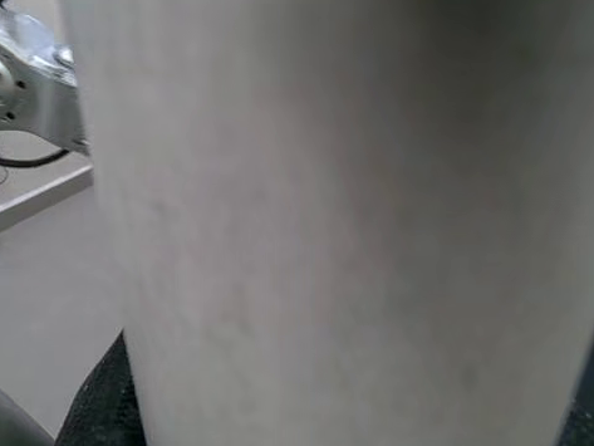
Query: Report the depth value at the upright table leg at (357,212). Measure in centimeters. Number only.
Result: 5.3
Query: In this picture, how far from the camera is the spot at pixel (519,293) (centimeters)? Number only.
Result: 5.7
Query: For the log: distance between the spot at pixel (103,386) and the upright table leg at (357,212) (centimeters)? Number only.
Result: 4.5
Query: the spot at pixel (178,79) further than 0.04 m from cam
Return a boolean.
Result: True
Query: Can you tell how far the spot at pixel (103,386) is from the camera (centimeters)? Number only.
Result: 7.0
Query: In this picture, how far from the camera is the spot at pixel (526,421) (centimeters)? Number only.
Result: 6.3
